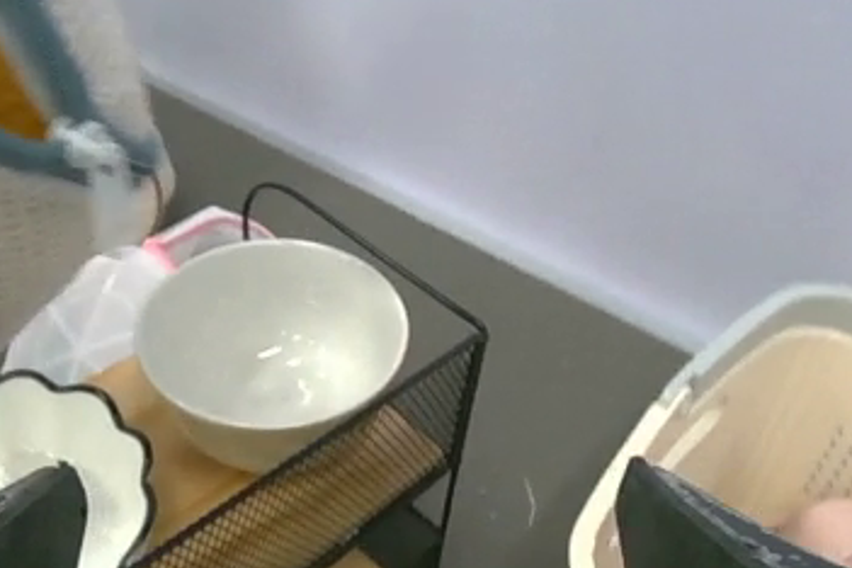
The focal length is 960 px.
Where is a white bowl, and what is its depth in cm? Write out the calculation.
Pixel: (268, 338)
Endpoints: (173, 405), (369, 267)
Size in the image = √((369 - 173)² + (405 - 267)²) = 240 px
Actual size ≈ 11.0 cm
Distance = focal length · actual size / size in the image = 960 · 11.0 / 240 = 44.0 cm
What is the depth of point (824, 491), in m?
0.556
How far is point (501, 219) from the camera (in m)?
0.830
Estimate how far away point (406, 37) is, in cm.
78.8
